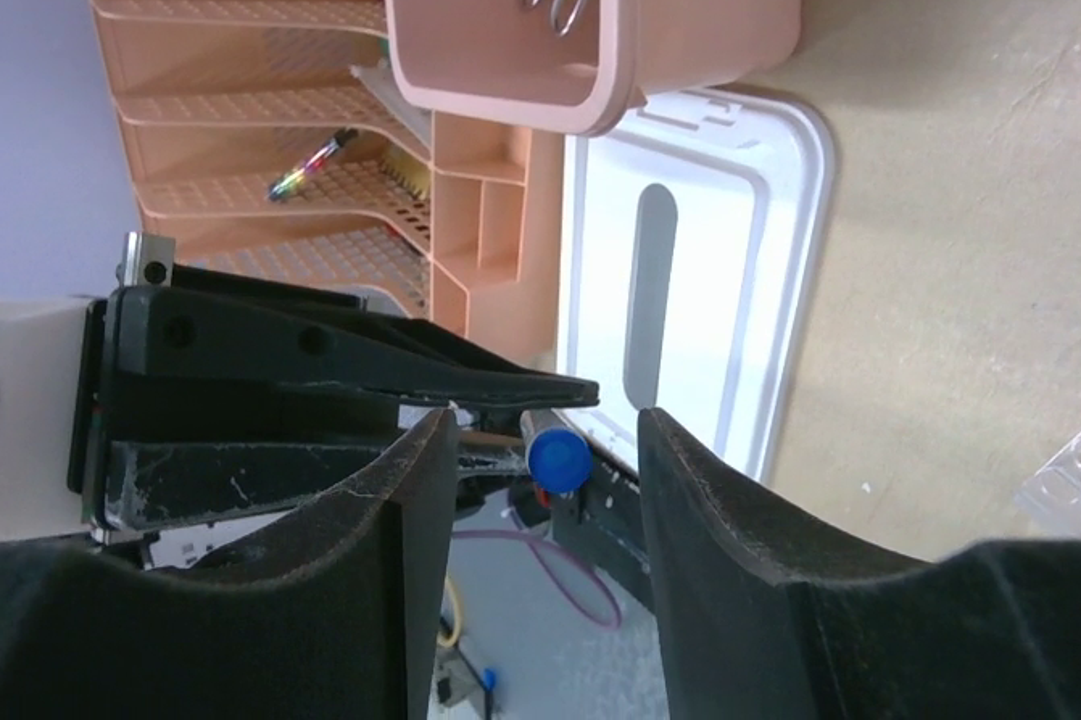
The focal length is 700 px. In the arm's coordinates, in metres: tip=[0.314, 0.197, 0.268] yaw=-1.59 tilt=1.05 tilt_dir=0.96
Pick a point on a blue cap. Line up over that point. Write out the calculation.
Blue cap: at (556, 458)
Going straight down, the gripper lands at: (1064, 248)
Offset right in the picture ≈ 0.002 m
Offset up in the picture ≈ -0.009 m
Picture right, in the arm's axes = (cos(yaw), sin(yaw)) = (cos(-1.59), sin(-1.59)) = (-0.019, -1.000)
Picture up, in the arm's axes = (-sin(yaw), cos(yaw)) = (1.000, -0.019)
Move = offset right × picture right + offset up × picture up = 0.002 × (-0.019, -1.000) + (-0.009) × (1.000, -0.019) = (-0.009, -0.002) m
New position = tip + move = (0.314, 0.197) + (-0.009, -0.002) = (0.305, 0.195) m
Length of the move = √((-0.009)² + (-0.002)²) = 0.009 m
Lined up already (within 0.02 m)? 0.009 < 0.02, so yes
